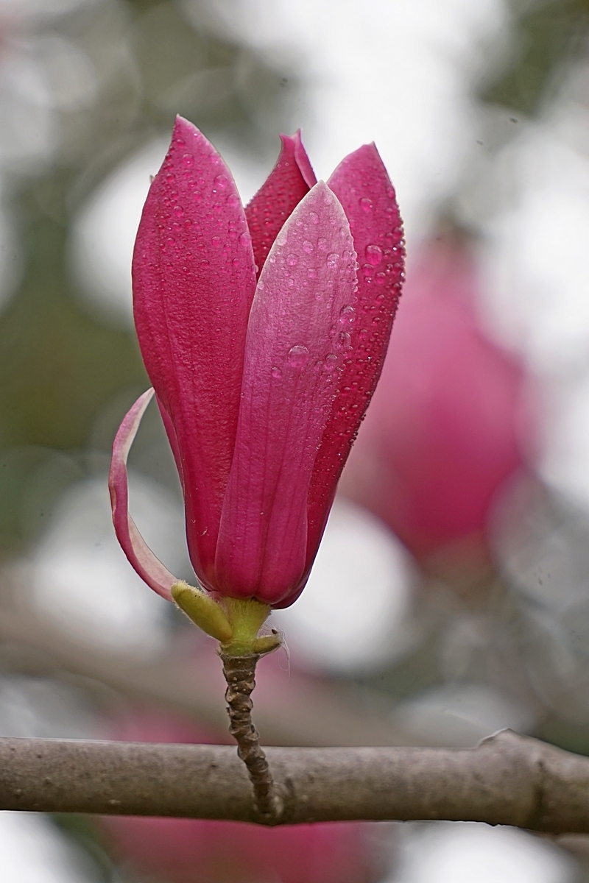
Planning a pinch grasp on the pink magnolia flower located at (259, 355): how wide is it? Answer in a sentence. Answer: The real-world width of the pink magnolia flower located at (259, 355) is close to 3.8 cm.
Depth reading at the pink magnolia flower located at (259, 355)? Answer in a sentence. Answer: The estimated depth of the pink magnolia flower located at (259, 355) from the camera is 24.6 cm.
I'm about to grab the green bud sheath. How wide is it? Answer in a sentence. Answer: Edge to edge, the green bud sheath spans 0.5 cm.
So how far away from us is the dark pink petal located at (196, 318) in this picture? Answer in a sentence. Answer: The distance from the camera to the dark pink petal located at (196, 318) is 25.1 cm.
